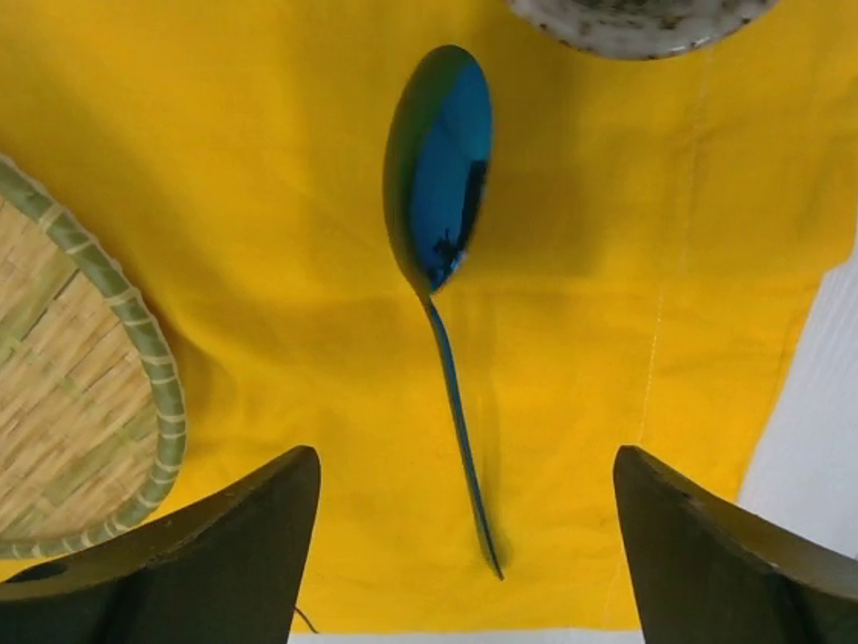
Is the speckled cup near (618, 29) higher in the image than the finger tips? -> Yes.
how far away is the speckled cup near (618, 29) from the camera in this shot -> That's 4.3 in.
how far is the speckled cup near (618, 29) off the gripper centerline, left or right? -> 1.2 in to the right.
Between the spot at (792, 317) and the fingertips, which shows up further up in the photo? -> The spot at (792, 317) is further up in the photo.
